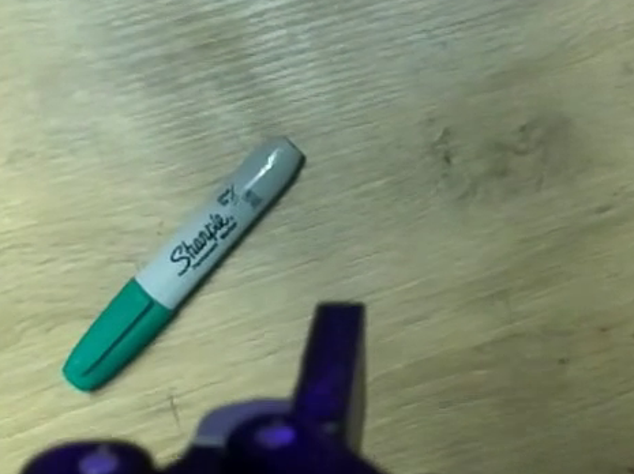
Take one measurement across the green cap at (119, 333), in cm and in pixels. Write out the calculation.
Physical size: about 5.2 cm
Edges: (72, 384), (152, 298)
Apparent size = sqrt((152 - 72)^2 + (384 - 298)^2) = 117 px
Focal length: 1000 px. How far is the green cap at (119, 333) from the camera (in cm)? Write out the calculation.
Distance = focal length * physical size / apparent size = 1000 * 5.2 / 117 = 44.4 cm
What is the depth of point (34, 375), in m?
0.436
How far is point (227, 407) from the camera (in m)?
0.404
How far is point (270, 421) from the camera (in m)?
0.117
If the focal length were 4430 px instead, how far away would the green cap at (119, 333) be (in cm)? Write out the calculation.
Distance = focal length * physical size / apparent size = 4430 * 5.2 / 117 = 196.9 cm
